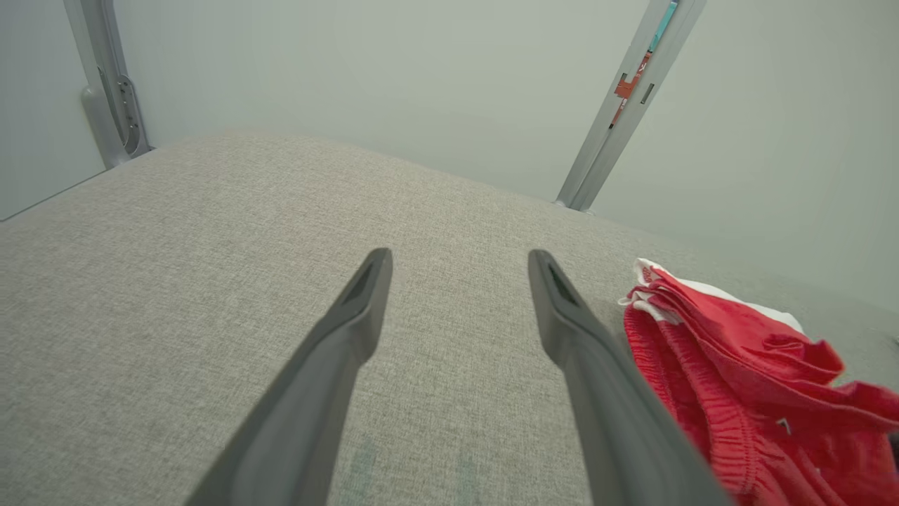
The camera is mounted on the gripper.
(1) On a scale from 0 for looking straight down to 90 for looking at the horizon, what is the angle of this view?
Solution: 51°
